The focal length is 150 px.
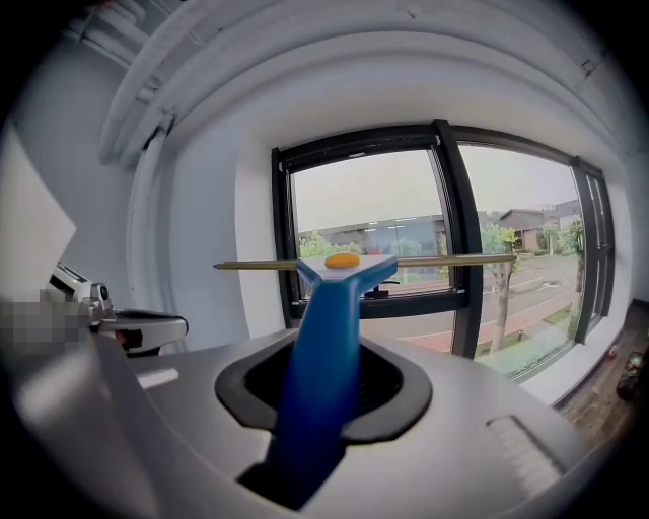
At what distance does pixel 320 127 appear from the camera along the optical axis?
0.615 m

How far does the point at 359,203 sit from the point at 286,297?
0.594 m

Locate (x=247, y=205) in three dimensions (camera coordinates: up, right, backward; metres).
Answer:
(0.210, -0.328, -0.566)

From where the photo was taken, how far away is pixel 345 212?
0.758 metres

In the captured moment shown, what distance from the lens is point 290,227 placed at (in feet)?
2.436

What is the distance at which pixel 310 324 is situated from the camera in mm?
81

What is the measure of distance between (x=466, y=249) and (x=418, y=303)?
1.043ft

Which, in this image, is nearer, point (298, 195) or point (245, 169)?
point (245, 169)

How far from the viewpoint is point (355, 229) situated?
0.749 meters

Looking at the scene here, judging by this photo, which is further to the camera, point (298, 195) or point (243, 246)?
point (298, 195)

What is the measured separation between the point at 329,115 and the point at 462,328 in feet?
3.834

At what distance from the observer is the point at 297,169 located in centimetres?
74.1

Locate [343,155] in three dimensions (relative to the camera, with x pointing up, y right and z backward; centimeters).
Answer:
(49.2, 7.3, -66.4)

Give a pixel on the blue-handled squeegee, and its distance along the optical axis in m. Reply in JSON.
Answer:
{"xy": [328, 345], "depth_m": 0.072}

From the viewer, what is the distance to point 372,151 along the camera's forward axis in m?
0.638

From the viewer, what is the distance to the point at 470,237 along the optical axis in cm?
51.0

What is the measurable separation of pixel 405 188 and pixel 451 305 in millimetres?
603

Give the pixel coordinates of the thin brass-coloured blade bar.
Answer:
(446,261)
